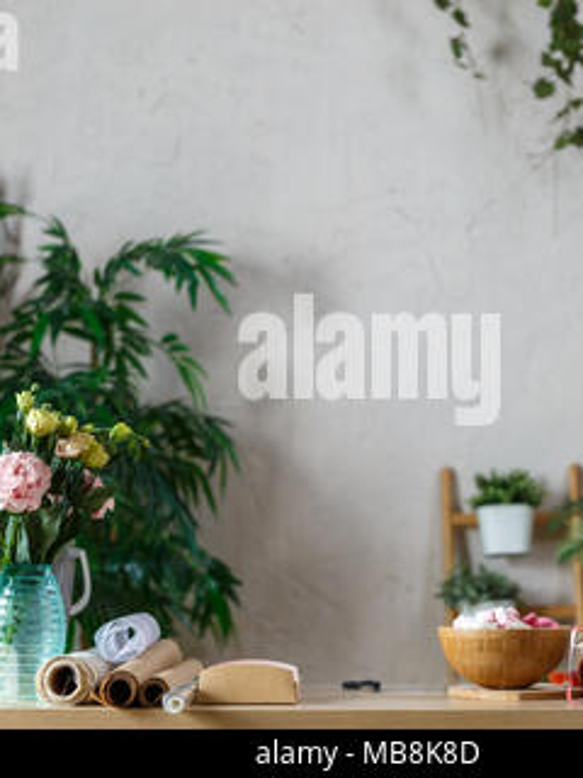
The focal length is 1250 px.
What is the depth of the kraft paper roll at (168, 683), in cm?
167.9
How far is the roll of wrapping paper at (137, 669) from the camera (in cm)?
166.0
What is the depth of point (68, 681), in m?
1.681
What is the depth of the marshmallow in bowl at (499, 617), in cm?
182.6
